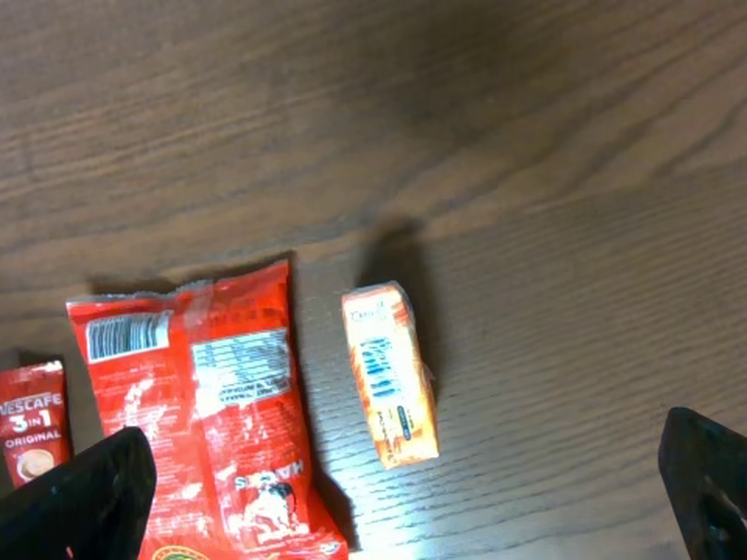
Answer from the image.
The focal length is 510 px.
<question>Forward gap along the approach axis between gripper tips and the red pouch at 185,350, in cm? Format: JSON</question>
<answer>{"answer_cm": 12.4}</answer>
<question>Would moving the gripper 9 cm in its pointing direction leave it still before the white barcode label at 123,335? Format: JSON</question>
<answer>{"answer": true}</answer>
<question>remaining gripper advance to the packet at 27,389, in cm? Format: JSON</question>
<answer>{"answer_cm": 13.8}</answer>
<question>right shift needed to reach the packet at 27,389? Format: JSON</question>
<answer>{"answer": false}</answer>
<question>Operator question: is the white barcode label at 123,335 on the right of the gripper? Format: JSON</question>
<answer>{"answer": false}</answer>
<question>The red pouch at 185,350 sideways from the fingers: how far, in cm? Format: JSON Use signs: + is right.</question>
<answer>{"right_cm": -9.6}</answer>
